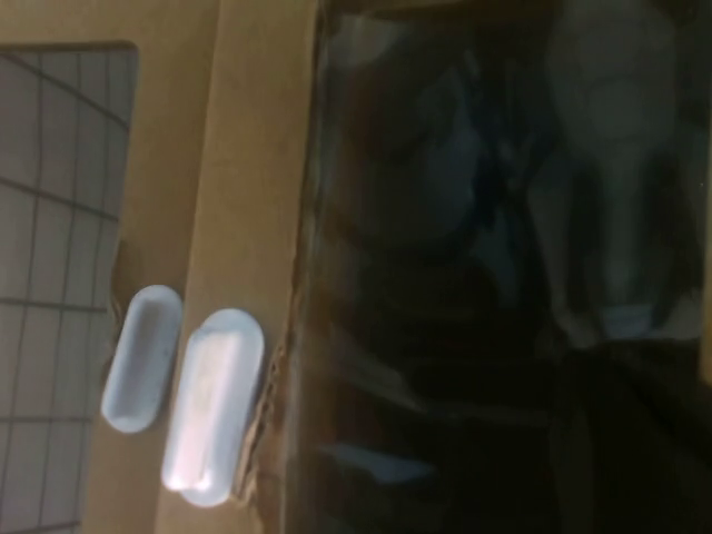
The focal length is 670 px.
[INFO] point [702, 393] camera range (cm): 9.0
[INFO] point [140, 434] depth value (cm): 16.7
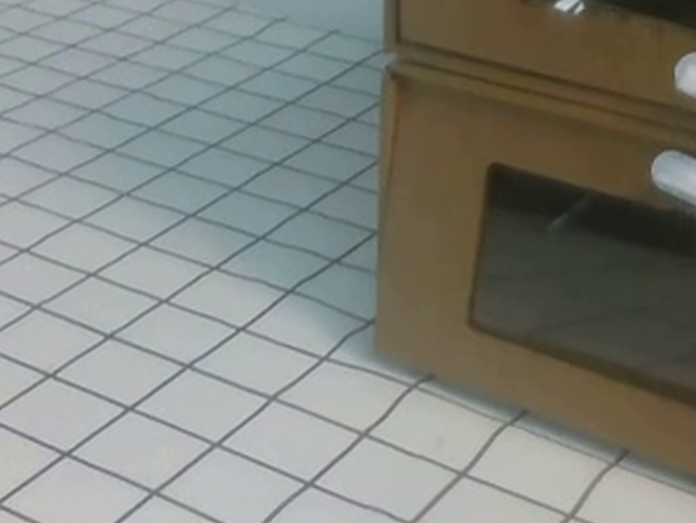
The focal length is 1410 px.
[INFO] point [296, 17] camera range (cm): 103.4
[INFO] point [638, 357] depth value (cm): 54.8
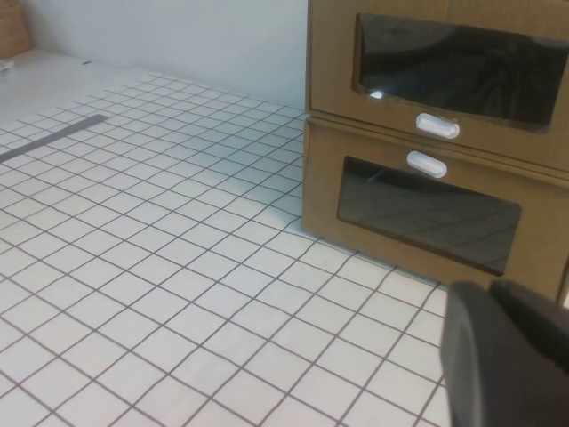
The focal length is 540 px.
[INFO] point [490, 83] camera range (cm): 42.6
[INFO] point [102, 190] depth value (cm): 73.0
